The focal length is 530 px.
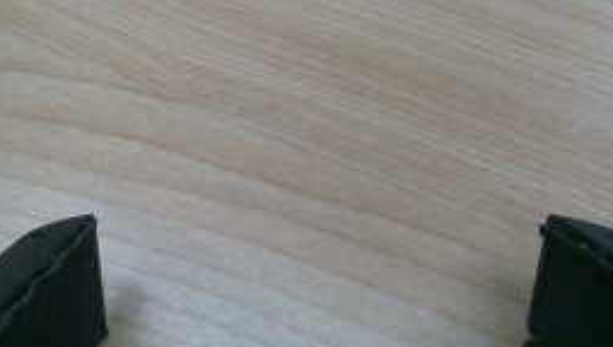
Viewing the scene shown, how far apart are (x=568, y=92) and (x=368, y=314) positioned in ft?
0.253

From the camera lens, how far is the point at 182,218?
4.33 inches

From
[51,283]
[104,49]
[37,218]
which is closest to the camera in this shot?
[51,283]

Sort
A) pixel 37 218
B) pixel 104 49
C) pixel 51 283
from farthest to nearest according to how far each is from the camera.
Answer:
1. pixel 104 49
2. pixel 37 218
3. pixel 51 283

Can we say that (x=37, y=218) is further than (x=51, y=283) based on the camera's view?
Yes

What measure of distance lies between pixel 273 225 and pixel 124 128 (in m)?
0.043

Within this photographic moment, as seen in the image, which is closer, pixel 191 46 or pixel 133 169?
pixel 133 169

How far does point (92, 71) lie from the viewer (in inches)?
5.13

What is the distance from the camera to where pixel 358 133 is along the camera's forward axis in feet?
0.407

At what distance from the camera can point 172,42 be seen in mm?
137

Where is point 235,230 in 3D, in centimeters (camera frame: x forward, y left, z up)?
(10.9, 1.5, -1.2)

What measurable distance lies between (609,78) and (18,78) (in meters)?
0.147

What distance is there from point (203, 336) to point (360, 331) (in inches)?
1.18

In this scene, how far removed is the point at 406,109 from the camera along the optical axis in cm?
12.8

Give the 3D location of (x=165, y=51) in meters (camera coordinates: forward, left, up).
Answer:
(0.135, 0.036, 0.031)

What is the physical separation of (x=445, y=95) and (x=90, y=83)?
0.286 feet

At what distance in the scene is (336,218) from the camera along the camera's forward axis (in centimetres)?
11.2

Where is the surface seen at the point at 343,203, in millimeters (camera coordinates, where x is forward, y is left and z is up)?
(114, -8, -7)

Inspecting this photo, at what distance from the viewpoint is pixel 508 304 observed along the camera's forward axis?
4.09 inches

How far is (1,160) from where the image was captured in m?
0.115

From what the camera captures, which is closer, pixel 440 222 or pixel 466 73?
pixel 440 222

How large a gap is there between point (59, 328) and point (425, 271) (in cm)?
6.9

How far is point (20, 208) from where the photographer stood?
109mm
